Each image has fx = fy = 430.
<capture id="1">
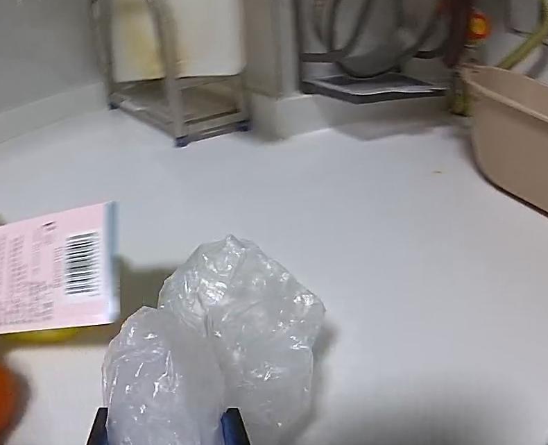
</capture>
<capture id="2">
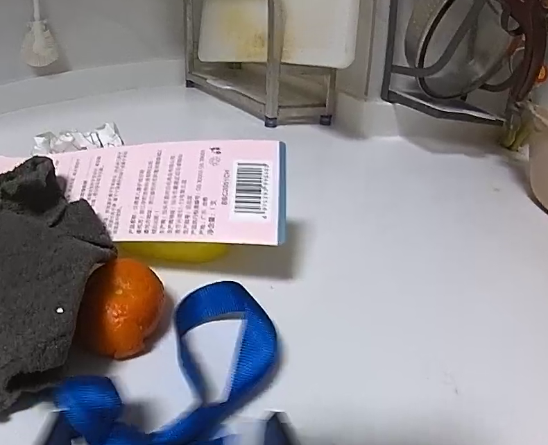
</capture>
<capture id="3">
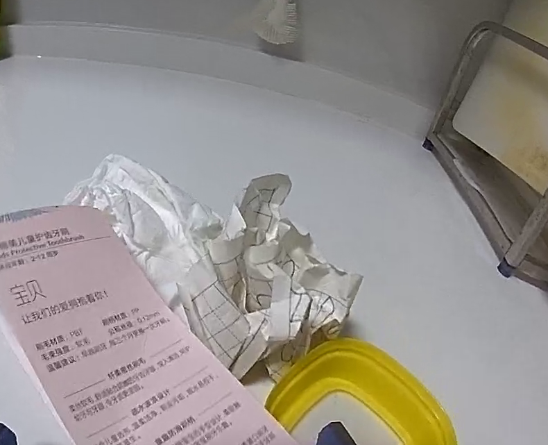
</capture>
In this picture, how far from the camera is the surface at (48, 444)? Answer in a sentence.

The range from the camera to the surface at (48, 444) is 0.106 m.

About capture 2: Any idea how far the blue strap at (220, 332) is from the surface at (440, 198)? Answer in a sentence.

The actual distance between the blue strap at (220, 332) and the surface at (440, 198) is close to 0.240 m.

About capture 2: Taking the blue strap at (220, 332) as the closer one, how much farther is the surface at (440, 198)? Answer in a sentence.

The surface at (440, 198) is farther from the camera than the blue strap at (220, 332) by 0.166 m.

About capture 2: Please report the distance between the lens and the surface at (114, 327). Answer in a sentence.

The range from the camera to the surface at (114, 327) is 0.142 m.

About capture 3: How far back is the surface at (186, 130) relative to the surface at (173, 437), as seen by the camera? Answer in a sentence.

The surface at (186, 130) sits deeper in the scene than the surface at (173, 437), by 0.206 m.

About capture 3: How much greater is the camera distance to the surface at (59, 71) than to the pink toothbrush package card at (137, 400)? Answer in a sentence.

The extra depth of the surface at (59, 71) over the pink toothbrush package card at (137, 400) is 0.265 m.

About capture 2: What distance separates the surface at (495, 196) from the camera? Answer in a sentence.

In camera coordinates, the surface at (495, 196) has a depth of 0.371 m.

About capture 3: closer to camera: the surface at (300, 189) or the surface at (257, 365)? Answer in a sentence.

Of the surface at (300, 189) and the surface at (257, 365), the lower depth value goes to the surface at (257, 365).

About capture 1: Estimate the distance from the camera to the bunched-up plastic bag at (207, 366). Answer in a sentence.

Looking through the camera, the bunched-up plastic bag at (207, 366) is about 0.120 m away.

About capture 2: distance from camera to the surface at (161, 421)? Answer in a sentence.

The surface at (161, 421) sits 0.128 m from the camera.

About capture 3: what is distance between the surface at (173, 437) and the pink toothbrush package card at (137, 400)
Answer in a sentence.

The vector from the surface at (173, 437) to the pink toothbrush package card at (137, 400) has a length of 0.015 m.

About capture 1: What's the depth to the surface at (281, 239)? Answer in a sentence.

The distance from the camera to the surface at (281, 239) is 0.262 m.

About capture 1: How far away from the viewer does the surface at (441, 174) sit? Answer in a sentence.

Along the camera's viewing axis, the surface at (441, 174) is 0.362 m out.

